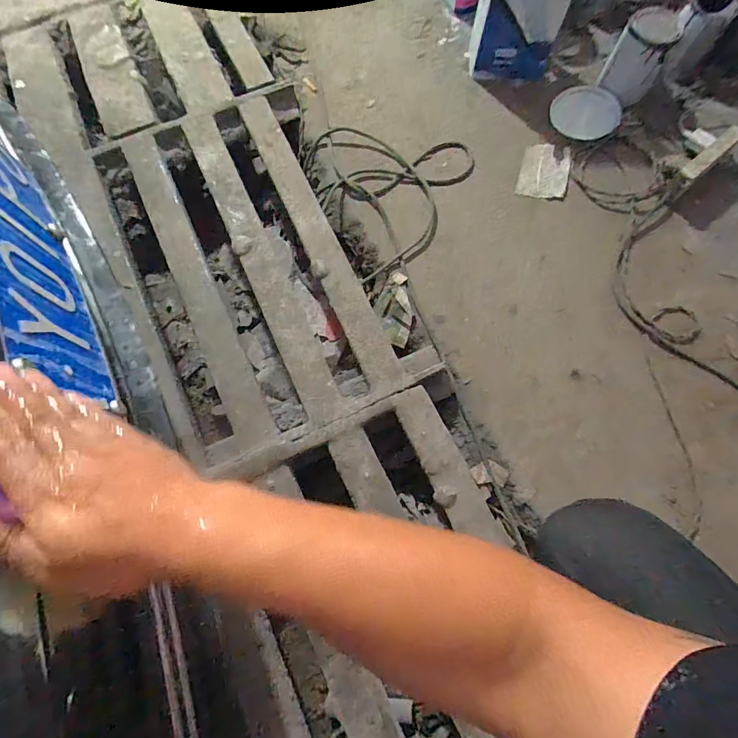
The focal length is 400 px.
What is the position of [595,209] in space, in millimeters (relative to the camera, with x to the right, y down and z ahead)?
(463, -325, 815)

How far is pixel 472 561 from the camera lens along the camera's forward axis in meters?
0.225

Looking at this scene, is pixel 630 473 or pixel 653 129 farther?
pixel 653 129

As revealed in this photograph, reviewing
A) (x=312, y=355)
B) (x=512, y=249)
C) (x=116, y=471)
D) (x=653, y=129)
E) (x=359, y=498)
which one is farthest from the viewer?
(x=653, y=129)

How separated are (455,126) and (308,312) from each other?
0.551 m

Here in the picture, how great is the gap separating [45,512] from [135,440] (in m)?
0.062

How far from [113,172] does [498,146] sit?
849mm

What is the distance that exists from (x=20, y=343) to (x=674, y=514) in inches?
34.58

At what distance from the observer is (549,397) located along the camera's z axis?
2.373 feet

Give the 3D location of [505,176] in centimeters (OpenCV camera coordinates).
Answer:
(29.6, -41.7, 87.0)

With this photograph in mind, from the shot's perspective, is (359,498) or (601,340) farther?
(601,340)

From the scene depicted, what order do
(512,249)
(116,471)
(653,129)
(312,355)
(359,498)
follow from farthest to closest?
(653,129)
(512,249)
(312,355)
(359,498)
(116,471)

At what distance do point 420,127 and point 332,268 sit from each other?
46.0 cm

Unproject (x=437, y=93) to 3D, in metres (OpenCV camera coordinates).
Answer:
(0.161, -0.647, 0.942)

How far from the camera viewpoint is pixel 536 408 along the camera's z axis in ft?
2.334

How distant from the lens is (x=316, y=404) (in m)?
0.694

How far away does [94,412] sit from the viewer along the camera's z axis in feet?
0.932

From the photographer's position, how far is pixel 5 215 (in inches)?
14.49

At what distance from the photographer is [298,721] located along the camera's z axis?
1.944 ft

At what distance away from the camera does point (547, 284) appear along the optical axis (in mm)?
788

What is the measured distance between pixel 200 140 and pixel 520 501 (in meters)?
0.960

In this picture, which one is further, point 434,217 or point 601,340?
point 434,217

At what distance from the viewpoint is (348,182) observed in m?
0.855
